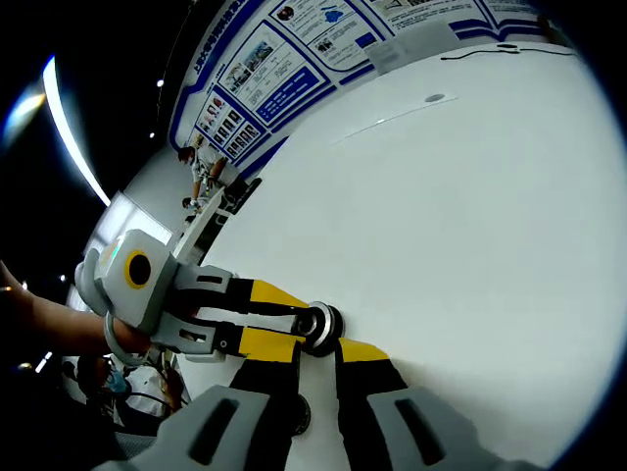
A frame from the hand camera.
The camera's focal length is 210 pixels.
sensor-to-point at (295, 361) distance - 3.1 in
the point at (251, 87) z distance from camera - 75.3 in
3D dist the point at (332, 379) to the point at (295, 361) - 2.8 in
